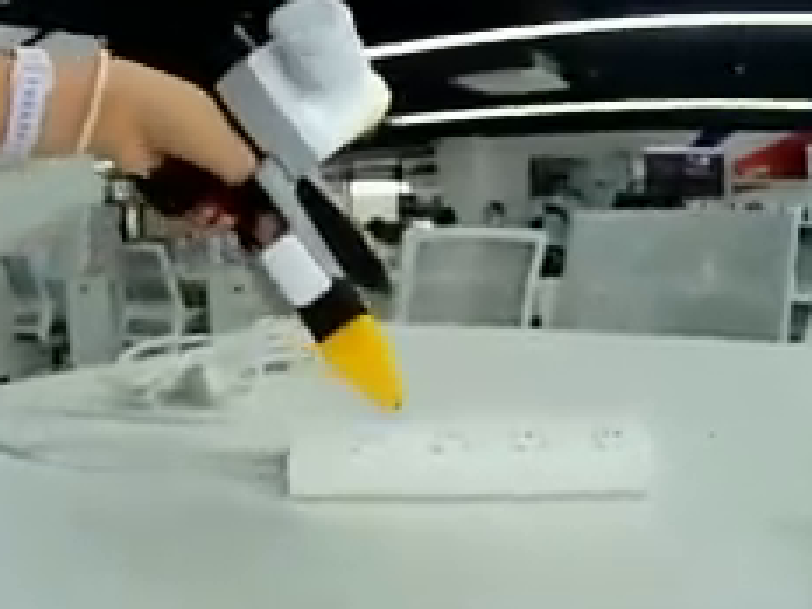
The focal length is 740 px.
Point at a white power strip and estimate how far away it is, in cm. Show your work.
Location: (383, 456)
Edge pixels: (288, 462), (652, 455)
Size in the image = √((652 − 288)² + (462 − 455)²) = 364 px
True size ≈ 20.8 cm
Depth = focal length × true size ÷ size in the image = 740 × 20.8 ÷ 364 = 42.3 cm
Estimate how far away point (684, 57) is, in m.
4.38
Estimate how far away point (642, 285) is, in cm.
125.6
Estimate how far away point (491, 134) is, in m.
4.82
